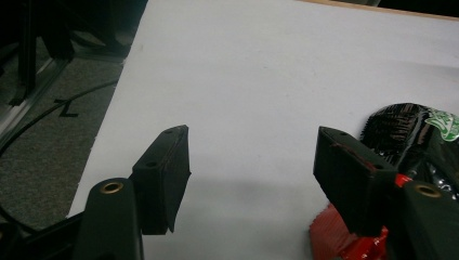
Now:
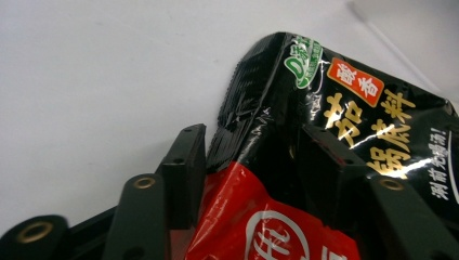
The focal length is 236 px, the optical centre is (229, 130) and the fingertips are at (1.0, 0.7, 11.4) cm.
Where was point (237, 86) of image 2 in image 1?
[373, 132]
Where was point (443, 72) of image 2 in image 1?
out of view
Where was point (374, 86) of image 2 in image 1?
out of view
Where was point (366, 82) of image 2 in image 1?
out of view
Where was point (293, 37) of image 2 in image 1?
[425, 107]
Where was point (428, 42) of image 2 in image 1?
out of view
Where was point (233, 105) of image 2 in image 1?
[375, 145]
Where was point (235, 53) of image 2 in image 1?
[366, 111]
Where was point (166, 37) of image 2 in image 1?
[311, 86]
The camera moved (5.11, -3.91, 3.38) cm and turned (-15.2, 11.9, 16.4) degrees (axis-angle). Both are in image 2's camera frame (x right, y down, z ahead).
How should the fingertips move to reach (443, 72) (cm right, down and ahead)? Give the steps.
In image 1: out of view, so can't triangulate
Estimated depth ~ 15.7 cm
Right of the camera ~ 14.4 cm
Down from the camera ~ -3.9 cm
From the fingertips = (right, down, depth) - fingertips = (14.4, -3.9, 15.7) - (1.0, 0.7, 11.4) = (13.4, -4.6, 4.3) cm
Would closing now pinch that exact spot? no
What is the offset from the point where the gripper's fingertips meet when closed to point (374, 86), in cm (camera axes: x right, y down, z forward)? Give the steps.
In image 1: out of view, so can't triangulate
Estimated depth ~ 12.2 cm
Right of the camera = (x - centre x) * depth / focal length = (374 - 229) * 12.2 / 236 = 7.5 cm
Down from the camera = (y - centre y) * depth / focal length = (86 - 130) * 12.2 / 236 = -2.3 cm
From the fingertips = (right, down, depth) - fingertips = (7.5, -2.3, 12.2) - (1.0, 0.7, 11.4) = (6.5, -3.0, 0.8) cm
Would closing now pinch that exact spot? no
